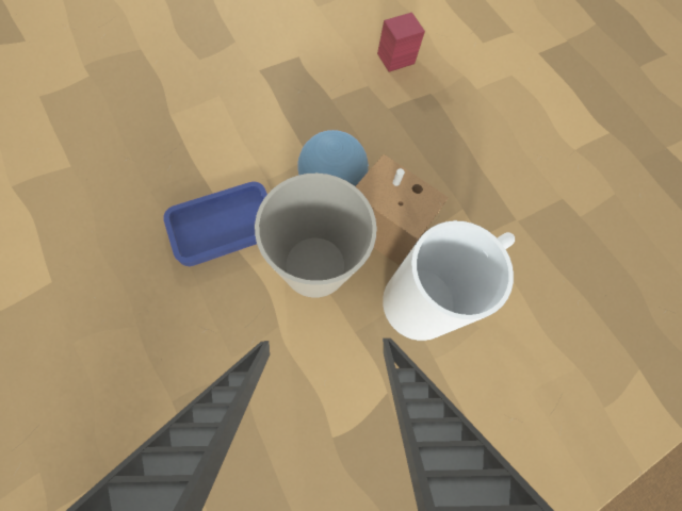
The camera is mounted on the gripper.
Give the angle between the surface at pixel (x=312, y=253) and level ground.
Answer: 0°
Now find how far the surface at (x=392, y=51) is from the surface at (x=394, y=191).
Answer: 20 cm
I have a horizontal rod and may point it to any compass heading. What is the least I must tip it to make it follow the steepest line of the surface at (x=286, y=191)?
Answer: 81°
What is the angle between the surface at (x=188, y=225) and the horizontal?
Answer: 0°
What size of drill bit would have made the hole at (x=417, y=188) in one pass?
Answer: 1 cm
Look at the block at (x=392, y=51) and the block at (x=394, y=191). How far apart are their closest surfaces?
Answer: 16 cm
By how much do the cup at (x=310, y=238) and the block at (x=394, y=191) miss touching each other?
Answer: 1 cm
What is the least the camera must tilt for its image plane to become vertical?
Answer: 70°
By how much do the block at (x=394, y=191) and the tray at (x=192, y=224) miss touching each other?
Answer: 6 cm
